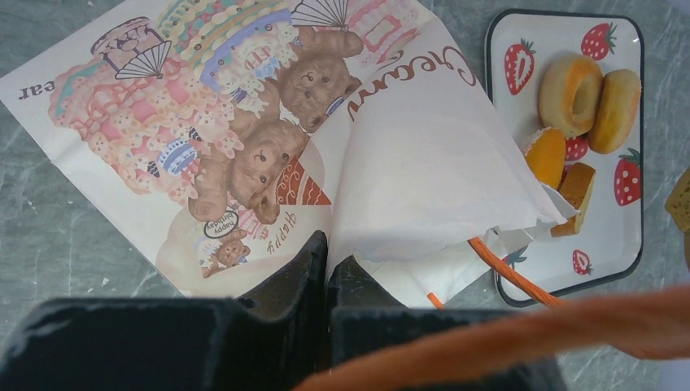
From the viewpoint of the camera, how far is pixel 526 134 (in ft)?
1.414

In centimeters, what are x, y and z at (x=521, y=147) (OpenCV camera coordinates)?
(21.7, -6.2, 42.8)

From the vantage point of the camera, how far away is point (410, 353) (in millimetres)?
31

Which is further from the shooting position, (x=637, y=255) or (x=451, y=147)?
(x=637, y=255)

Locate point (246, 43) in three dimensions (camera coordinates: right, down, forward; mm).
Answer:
(-83, -132, 299)

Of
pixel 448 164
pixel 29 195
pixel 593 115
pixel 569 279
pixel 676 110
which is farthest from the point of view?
pixel 676 110

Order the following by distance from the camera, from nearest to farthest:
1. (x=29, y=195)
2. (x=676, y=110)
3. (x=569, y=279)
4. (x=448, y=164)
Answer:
(x=448, y=164) → (x=29, y=195) → (x=569, y=279) → (x=676, y=110)

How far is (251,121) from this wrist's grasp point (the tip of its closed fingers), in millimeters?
176

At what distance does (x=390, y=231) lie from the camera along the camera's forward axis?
0.441 feet

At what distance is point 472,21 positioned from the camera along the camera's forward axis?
397mm

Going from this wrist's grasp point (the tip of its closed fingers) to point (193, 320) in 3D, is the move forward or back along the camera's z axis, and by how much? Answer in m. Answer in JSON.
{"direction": "back", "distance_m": 0.116}

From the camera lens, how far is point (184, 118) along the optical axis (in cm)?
29.0

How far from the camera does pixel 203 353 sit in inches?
1.24

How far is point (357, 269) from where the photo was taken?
0.336ft

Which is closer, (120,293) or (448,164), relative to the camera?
(448,164)

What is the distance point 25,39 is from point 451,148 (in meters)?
0.331

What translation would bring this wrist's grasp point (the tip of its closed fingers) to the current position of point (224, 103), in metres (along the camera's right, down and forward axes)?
(-0.093, -0.097, 0.143)

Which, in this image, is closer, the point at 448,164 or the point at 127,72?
the point at 448,164

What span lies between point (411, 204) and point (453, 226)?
2.0 cm

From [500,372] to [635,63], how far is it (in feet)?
2.045

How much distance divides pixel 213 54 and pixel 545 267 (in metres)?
0.461

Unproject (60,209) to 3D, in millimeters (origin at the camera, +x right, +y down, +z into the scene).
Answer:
(-232, 10, 284)

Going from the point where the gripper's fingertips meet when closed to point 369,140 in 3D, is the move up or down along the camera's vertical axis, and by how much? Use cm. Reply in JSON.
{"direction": "up", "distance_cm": 4.1}

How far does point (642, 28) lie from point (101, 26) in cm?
65.8

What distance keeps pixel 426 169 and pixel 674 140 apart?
0.616 metres

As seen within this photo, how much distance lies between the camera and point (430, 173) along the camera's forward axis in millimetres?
146

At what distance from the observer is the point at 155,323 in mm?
33
